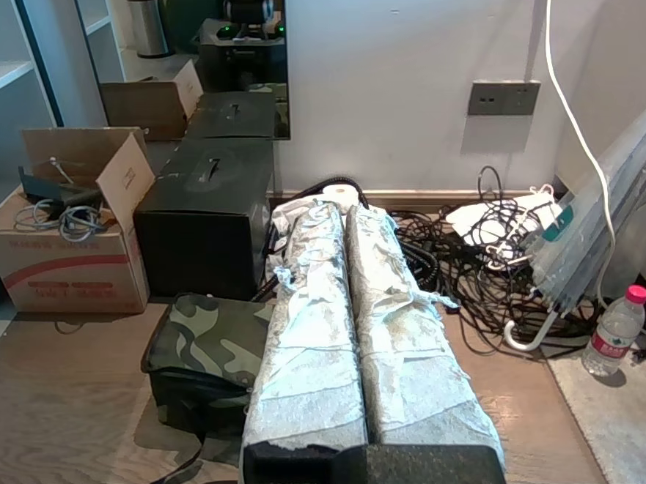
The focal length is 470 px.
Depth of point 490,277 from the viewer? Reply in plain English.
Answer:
Close to 1191mm.
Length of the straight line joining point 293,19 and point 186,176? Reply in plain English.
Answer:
About 458mm apart.
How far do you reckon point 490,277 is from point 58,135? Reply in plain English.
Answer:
About 1103mm apart.
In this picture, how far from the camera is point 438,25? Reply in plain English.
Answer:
Close to 1157mm.
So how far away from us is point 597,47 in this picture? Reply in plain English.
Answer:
Approximately 1157mm.
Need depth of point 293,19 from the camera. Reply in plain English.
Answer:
Estimated at 1137mm.
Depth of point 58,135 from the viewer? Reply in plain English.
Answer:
About 1088mm from the camera.
